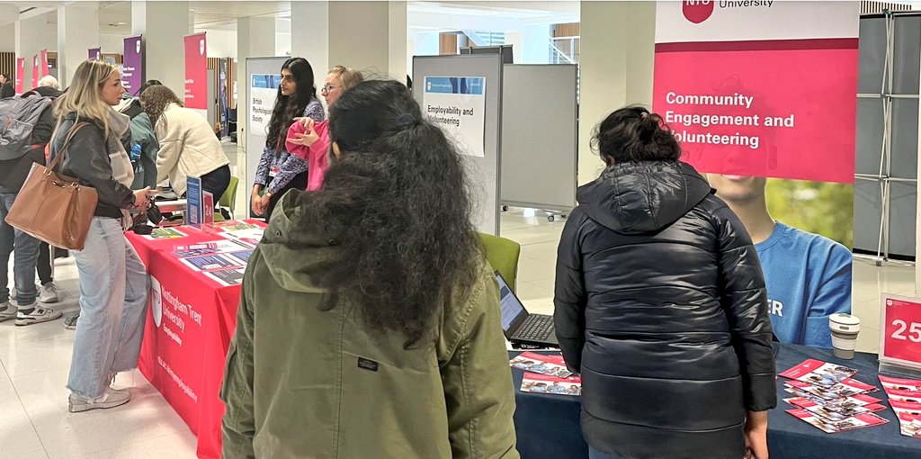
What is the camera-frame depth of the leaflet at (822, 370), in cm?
255.3
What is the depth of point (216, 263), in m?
3.529
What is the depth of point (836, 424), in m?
2.168
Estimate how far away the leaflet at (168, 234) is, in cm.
416.2
